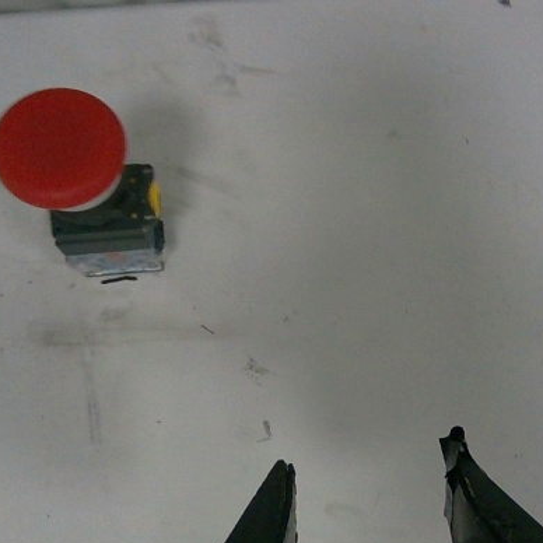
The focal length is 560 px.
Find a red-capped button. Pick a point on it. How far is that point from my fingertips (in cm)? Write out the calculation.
Where the fingertips would meet: pixel (345, 467), depth ≈ 10.0 cm
Red-capped button: pixel (59, 143), depth ≈ 16.4 cm
Ahead = object depth − fingertip depth = 16.4 − 10.0 = 6.4 cm
Right of the fingertips ≈ -8.0 cm
Down from the fingertips ≈ -8.2 cm
Total distance = √(ahead² + right² + down²) = √(6.4² + (-8.0)² + (-8.2)²) = 13.1 cm
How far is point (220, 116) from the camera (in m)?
0.249
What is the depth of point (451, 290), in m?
0.239
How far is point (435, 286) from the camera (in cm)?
23.8
